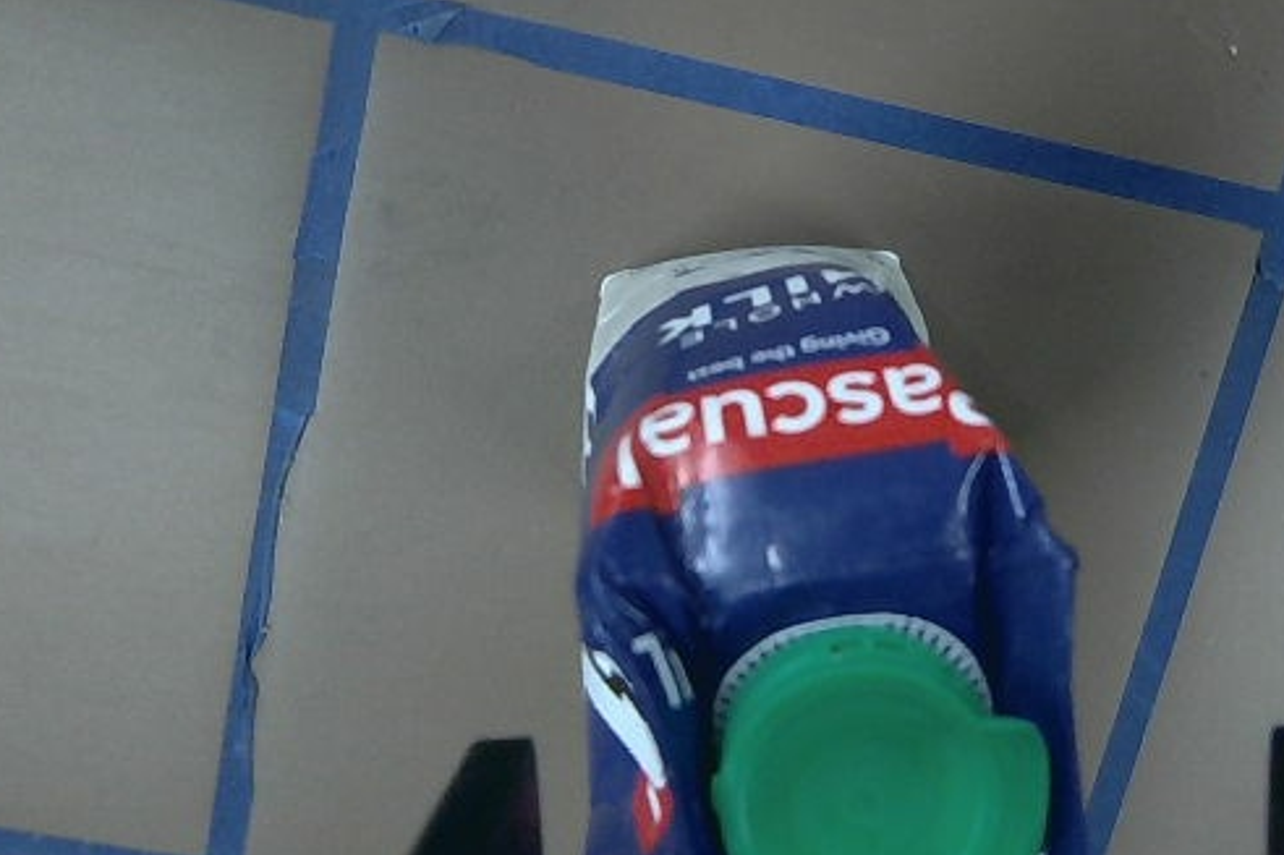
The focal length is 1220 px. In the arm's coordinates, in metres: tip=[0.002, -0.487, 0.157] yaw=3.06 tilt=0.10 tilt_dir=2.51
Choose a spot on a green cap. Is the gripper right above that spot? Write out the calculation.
Green cap: pixel (877, 783)
Going straight down, the gripper lands at: (895, 759)
Offset right in the image ≈ -0.006 m
Offset up in the image ≈ 0.016 m
Image right, in the arm's axes = (cos(yaw), sin(yaw)) = (cos(3.06), sin(3.06)) = (-0.997, 0.082)
Image up, in the arm's axes = (-sin(yaw), cos(yaw)) = (-0.082, -0.997)
Move = offset right × image right + offset up × image up = -0.006 × (-0.997, 0.082) + 0.016 × (-0.082, -0.997) = (0.005, -0.016) m
Goal = tip + move = (0.002, -0.487) + (0.005, -0.016) = (0.007, -0.503) m
Length of the move = √(0.005² + (-0.016)²) = 0.017 m
Lined up (within 0.02 m)? 0.017 < 0.02, so yes
